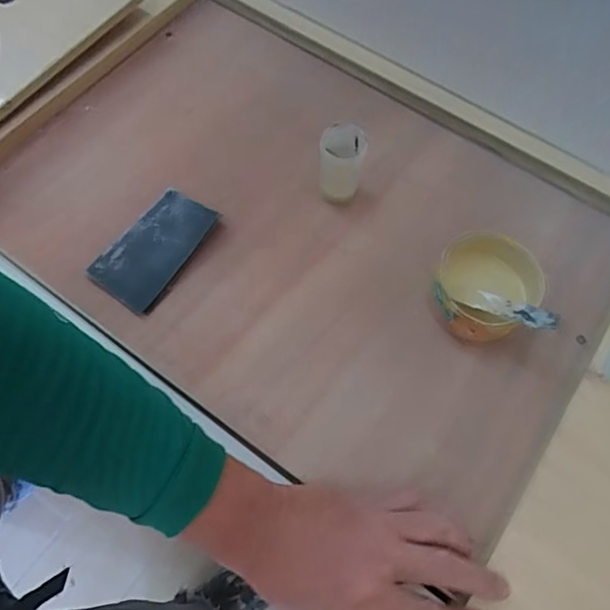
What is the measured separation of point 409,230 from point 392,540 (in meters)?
0.280

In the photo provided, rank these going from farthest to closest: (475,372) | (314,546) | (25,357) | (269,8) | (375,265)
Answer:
(269,8) → (375,265) → (475,372) → (314,546) → (25,357)

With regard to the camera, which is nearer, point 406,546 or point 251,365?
point 406,546

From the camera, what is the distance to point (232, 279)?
0.446 m

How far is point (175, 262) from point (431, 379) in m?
0.240

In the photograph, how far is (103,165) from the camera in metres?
0.480

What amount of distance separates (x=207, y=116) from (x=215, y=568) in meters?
0.902

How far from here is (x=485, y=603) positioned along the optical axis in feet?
1.079

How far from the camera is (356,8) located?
73.7cm

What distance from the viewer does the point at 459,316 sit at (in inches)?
15.84

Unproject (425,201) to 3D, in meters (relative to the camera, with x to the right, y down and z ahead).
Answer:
(0.121, -0.104, 0.499)

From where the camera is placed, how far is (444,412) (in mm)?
399

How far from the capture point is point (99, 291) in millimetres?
428

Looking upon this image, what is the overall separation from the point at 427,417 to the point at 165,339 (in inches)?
8.86

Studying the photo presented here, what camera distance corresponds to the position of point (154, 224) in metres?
0.453

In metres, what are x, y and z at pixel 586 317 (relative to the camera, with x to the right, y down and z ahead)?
(0.245, 0.011, 0.433)

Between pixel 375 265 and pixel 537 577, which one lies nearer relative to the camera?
pixel 537 577

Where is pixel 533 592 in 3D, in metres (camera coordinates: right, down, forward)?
(0.154, 0.193, 0.334)

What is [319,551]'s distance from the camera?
30.5 centimetres

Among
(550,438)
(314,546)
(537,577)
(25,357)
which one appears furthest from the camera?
(550,438)

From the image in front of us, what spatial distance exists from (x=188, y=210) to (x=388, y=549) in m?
0.322

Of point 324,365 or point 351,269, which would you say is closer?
point 324,365

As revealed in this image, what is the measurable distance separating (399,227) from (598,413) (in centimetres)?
22.9
